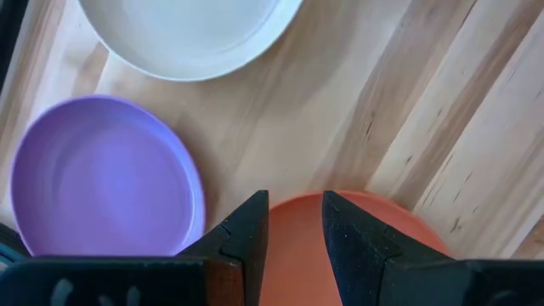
Seen from the camera, the orange plate seen at column 299, row 246 lies at a depth of 9.8 inches.
Along the optical axis, the spot at column 161, row 49 is offset behind the spot at column 470, row 281 by 8.1 inches.
The estimated depth of the spot at column 365, row 290 from the camera is 2.7 inches.
The spot at column 393, row 112 has a depth from the camera of 9.0 inches.
The distance of the spot at column 365, row 290 from the orange plate seen at column 299, row 246 is about 7.4 inches.
The distance separating the spot at column 161, row 49 and the spot at column 393, row 112 is roughly 8.2 inches.
Taking depth into account, the spot at column 478, row 190 and the spot at column 523, row 139 are 2.0 inches apart.
From the lens, the spot at column 523, row 139 is about 8.5 inches away.
